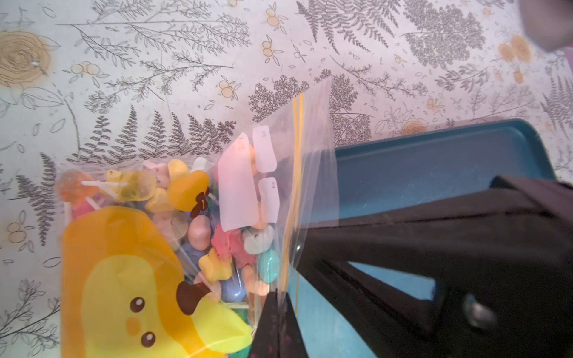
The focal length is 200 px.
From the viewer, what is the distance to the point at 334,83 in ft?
0.697

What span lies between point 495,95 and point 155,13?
1.362 ft

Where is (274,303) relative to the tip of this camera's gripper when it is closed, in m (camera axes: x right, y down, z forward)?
(-0.002, -0.005, -0.012)

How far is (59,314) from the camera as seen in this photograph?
0.130 meters

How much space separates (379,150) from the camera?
21.0 cm

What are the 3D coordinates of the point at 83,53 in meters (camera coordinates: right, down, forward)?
(-0.156, -0.099, 0.160)

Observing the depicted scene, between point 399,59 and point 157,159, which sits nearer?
point 157,159

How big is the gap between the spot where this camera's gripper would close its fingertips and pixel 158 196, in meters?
0.096

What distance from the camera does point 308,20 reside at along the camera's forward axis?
21.8 cm

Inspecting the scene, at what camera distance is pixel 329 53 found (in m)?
0.218

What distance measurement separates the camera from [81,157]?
0.485 feet

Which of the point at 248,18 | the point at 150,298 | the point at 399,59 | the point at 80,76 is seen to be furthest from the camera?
the point at 399,59

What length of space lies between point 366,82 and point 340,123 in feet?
0.201

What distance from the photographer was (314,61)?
0.693ft

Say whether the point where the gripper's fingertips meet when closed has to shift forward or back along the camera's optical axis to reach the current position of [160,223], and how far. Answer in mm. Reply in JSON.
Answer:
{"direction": "forward", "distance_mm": 33}

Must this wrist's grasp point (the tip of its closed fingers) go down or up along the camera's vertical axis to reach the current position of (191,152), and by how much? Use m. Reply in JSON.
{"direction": "up", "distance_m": 0.076}

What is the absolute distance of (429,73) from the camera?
0.249 m

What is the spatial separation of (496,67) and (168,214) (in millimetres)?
441

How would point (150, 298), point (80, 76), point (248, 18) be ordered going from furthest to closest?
point (248, 18)
point (80, 76)
point (150, 298)

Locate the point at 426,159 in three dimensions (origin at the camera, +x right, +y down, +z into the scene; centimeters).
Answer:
(16.1, -2.6, 22.0)

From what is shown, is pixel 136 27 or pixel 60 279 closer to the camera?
pixel 60 279

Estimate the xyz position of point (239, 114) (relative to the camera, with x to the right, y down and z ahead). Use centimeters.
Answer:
(-3.7, -6.0, 18.2)

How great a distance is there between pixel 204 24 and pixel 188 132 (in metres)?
0.102

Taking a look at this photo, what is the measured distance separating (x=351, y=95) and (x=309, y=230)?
0.178 m

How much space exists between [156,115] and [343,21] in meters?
0.223

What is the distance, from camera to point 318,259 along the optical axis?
8.9 centimetres

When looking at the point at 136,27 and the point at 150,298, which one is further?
the point at 136,27
